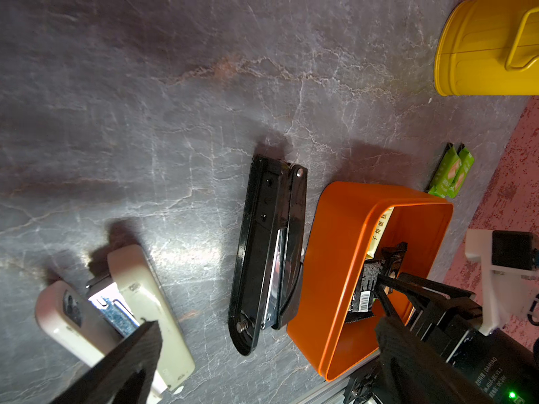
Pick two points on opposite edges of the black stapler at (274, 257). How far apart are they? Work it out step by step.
True size ≈ 5.5 cm
Endpoints: (237, 252), (301, 262)
Size in the image = sqrt((301 - 237)^2 + (262 - 252)^2) = 65 px
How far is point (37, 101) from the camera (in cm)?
9.9
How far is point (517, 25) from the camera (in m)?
0.20
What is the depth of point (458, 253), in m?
0.64
